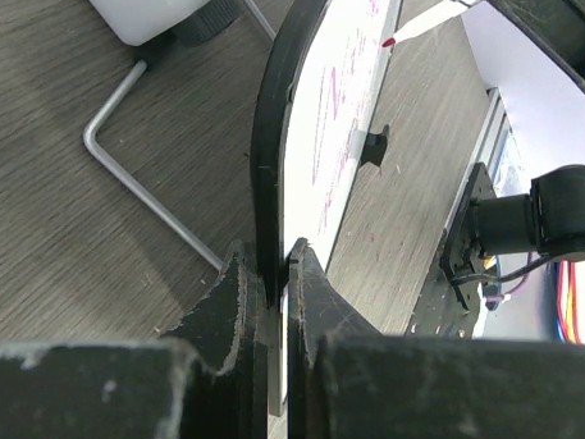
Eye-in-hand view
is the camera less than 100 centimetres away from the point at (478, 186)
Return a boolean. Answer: true
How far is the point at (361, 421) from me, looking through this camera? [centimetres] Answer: approx. 3.6 centimetres
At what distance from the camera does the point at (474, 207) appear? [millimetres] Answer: approx. 549 millimetres
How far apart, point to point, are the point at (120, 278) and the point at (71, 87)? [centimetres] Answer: approx. 8.3 centimetres
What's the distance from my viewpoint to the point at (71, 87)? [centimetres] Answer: approx. 20.5 centimetres
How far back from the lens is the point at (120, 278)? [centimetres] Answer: approx. 21.3 centimetres
